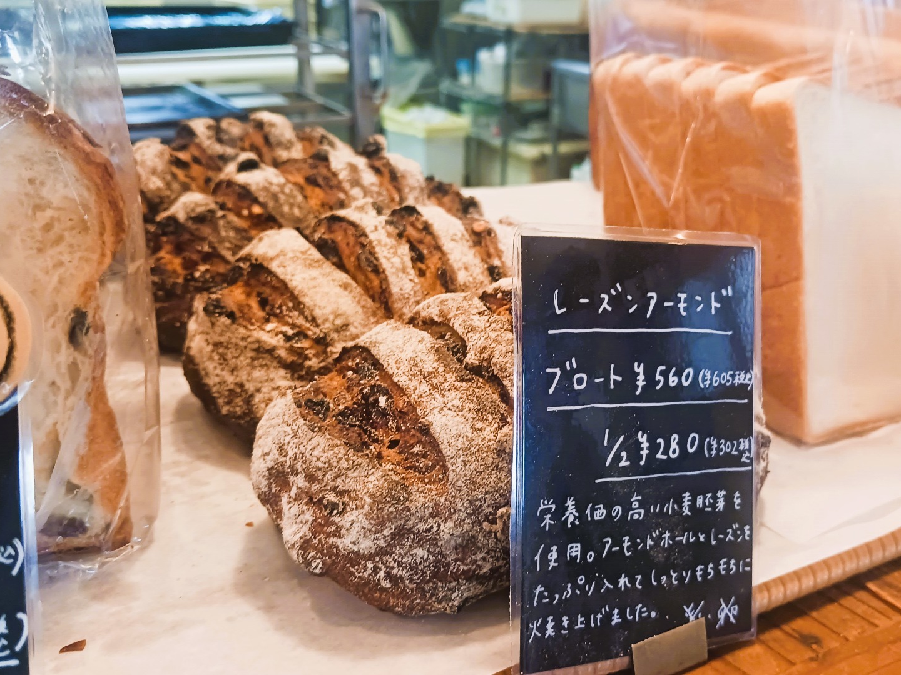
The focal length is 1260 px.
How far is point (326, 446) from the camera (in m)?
0.388
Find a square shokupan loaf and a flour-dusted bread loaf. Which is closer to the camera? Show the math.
Square shokupan loaf: at (834, 215), depth ≈ 46.9 cm
Flour-dusted bread loaf: at (393, 475), depth ≈ 37.8 cm
Compare the depths: 37.8 < 46.9
Answer: flour-dusted bread loaf
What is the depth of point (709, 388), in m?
0.379
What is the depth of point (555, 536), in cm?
36.4
